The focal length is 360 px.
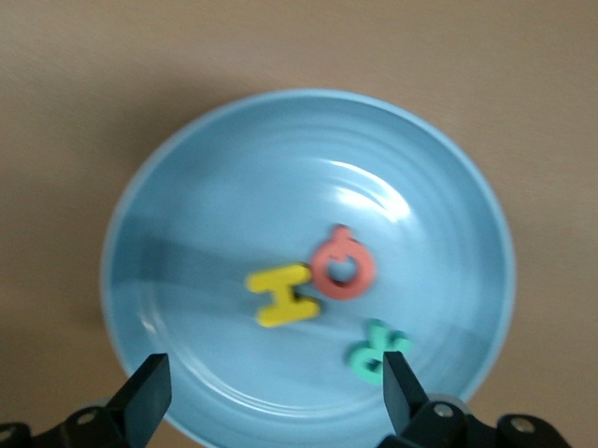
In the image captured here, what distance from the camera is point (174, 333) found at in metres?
0.194

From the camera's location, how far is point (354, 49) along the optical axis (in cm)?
17.3

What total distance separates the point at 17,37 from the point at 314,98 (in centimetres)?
14.2

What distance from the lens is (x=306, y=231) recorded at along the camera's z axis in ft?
0.617

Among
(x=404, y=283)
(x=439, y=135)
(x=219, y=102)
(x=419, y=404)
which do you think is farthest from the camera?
(x=404, y=283)

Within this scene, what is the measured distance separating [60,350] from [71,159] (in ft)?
0.359

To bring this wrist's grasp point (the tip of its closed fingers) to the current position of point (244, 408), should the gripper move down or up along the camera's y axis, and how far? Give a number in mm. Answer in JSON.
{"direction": "down", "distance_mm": 44}

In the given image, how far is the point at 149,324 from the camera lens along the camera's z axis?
0.188 m

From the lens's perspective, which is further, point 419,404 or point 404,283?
point 404,283

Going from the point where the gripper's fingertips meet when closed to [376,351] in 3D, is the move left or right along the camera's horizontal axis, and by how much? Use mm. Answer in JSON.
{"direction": "right", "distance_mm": 52}

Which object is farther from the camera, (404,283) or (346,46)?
(404,283)

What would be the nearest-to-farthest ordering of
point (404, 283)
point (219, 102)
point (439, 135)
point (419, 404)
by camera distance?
point (419, 404)
point (439, 135)
point (219, 102)
point (404, 283)

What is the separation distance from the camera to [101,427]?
0.323 feet

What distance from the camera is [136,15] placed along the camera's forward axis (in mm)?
166

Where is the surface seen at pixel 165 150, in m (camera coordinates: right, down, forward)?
(-0.058, -0.032, 0.155)

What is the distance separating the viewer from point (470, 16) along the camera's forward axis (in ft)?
0.561

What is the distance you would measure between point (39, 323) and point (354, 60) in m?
0.219

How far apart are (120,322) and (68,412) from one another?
8.8 centimetres

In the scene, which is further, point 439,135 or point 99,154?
point 99,154

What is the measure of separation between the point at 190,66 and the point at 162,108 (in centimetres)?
2.4

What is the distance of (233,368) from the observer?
0.204 meters

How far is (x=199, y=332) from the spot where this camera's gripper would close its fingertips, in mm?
56

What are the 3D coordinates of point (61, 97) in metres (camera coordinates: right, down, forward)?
(-0.116, -0.062, 0.173)

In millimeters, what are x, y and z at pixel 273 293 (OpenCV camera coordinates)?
(-15, 37, 196)

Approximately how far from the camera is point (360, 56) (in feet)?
0.570

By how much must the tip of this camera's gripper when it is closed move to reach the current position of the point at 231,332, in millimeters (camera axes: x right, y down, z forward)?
(-28, 0, 36)

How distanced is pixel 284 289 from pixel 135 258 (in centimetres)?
7.5
